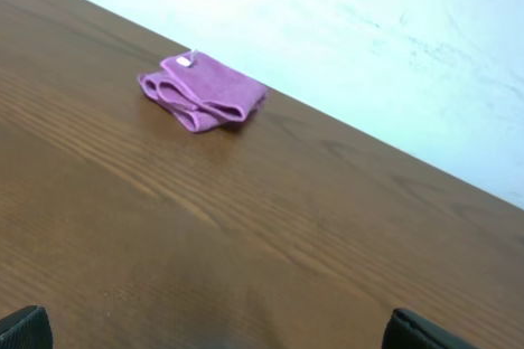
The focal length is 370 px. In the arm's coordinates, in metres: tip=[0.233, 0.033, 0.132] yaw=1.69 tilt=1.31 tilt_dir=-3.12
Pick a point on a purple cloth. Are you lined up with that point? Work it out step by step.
Purple cloth: at (209, 95)
Going straight down, the gripper lands: below the picture
Offset right in the picture ≈ 0.031 m
Offset up in the picture ≈ 0.351 m
Picture right, in the arm's axes = (cos(yaw), sin(yaw)) = (cos(1.69), sin(1.69)) = (-0.119, 0.993)
Picture up, in the arm's axes = (-sin(yaw), cos(yaw)) = (-0.993, -0.119)
Move = offset right · picture right + offset up · picture up = 0.031 · (-0.119, 0.993) + 0.351 · (-0.993, -0.119) = (-0.352, -0.011) m
New position = tip + move = (0.233, 0.033) + (-0.352, -0.011) = (-0.119, 0.022) m
Length of the move = √((-0.352)² + (-0.011)²) = 0.352 m
Lined up (within 0.02 m)? 0.352 ≥ 0.02, so no
